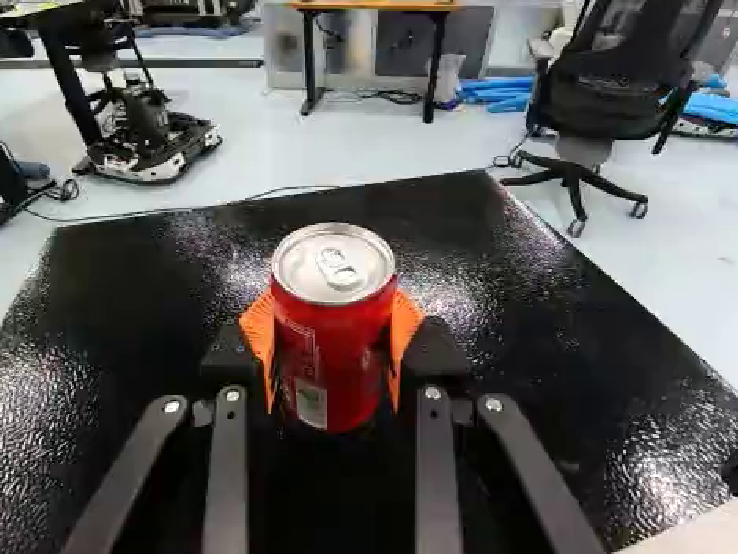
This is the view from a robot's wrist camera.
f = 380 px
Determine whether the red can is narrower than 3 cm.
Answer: No.
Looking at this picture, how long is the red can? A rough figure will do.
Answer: 11 cm.
